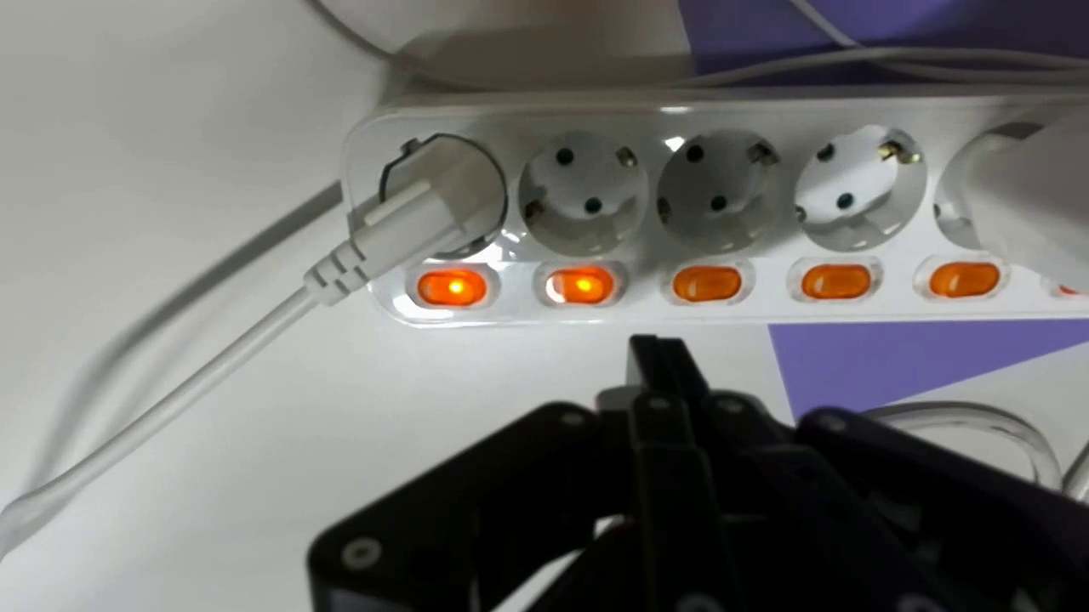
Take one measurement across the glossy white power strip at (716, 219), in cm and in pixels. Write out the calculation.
Physical size ≈ 7.4 cm
Endpoints: (714, 92), (718, 321)
Apparent size = √((718 - 714)² + (321 - 92)²) = 229 px
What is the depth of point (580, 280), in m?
0.20
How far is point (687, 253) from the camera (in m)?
0.20
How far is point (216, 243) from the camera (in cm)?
23.9
